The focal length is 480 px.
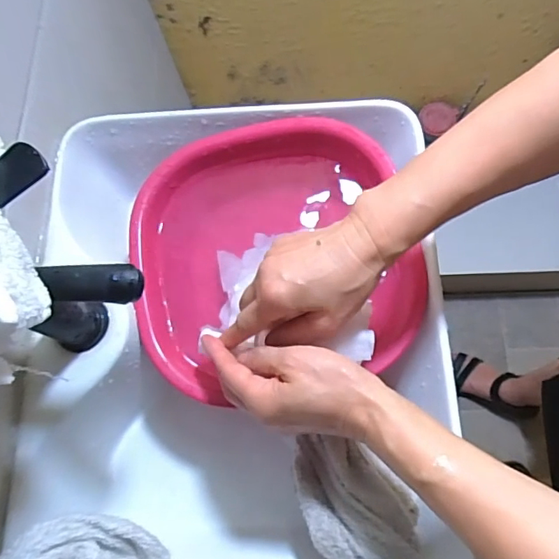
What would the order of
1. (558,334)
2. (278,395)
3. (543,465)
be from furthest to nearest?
(558,334), (543,465), (278,395)

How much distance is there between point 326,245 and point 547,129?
16.3cm

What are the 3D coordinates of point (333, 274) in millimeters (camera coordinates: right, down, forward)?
(39, -4, 344)

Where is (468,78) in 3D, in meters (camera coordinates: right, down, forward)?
(0.400, -0.426, 0.995)

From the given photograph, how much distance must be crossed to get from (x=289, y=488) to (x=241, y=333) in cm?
20.1

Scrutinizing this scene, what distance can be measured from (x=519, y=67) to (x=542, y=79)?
77.8cm

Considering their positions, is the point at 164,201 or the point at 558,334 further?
the point at 558,334

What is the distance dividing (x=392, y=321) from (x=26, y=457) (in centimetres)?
33.4

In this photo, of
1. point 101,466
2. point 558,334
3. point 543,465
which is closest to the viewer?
point 101,466

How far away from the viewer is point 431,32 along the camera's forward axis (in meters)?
0.887

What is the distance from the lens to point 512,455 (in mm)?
1116

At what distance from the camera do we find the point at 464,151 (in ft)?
1.061

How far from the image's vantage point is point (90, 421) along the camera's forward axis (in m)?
0.444

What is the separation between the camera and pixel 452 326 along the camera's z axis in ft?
4.022

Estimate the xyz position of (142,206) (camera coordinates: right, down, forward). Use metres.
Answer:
(-0.138, -0.073, 0.479)

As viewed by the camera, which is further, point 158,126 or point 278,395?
point 158,126

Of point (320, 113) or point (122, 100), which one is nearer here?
point (320, 113)

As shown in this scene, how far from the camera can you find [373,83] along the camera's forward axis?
1.024 meters

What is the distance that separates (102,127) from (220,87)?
23.11 inches

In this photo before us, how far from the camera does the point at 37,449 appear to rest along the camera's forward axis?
409 millimetres

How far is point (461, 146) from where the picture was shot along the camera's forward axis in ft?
1.069

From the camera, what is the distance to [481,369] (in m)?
1.164

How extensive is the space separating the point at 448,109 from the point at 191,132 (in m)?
0.745
